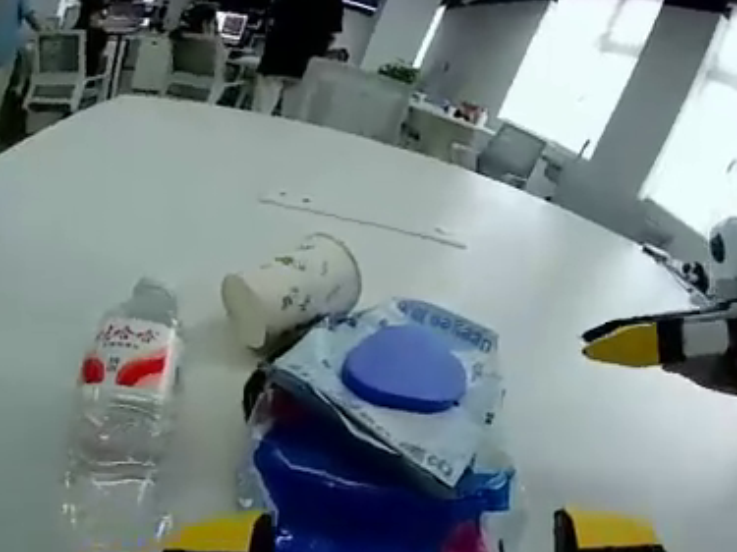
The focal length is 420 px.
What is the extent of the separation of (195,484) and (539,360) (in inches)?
13.21

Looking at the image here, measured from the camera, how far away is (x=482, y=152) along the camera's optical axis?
3.189m

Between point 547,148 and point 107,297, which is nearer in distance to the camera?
point 107,297

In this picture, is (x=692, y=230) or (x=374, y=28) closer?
(x=692, y=230)

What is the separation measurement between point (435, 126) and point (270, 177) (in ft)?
11.428

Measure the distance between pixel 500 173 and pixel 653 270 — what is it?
84.41 inches

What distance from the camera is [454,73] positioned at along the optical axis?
216.33 inches

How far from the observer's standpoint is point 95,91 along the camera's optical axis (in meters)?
2.321

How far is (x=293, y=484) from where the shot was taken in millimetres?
156

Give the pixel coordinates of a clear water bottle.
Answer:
(118,423)

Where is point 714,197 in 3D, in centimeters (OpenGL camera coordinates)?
(212.6, 59.3, -190.4)

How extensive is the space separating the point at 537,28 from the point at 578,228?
4.254m

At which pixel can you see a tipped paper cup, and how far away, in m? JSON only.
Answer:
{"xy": [287, 287], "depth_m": 0.262}

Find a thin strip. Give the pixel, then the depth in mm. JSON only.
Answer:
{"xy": [362, 219], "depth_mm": 549}

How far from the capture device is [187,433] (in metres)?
0.205

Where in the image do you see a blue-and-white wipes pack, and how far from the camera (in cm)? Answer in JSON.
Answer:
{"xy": [388, 439], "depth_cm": 16.4}

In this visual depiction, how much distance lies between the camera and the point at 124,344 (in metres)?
0.171

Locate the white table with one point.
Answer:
[10,240]

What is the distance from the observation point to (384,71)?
3.559 meters

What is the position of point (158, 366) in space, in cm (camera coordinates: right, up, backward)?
(-9.9, -3.8, -17.2)

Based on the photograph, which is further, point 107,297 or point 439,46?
point 439,46

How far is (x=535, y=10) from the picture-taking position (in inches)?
159.39
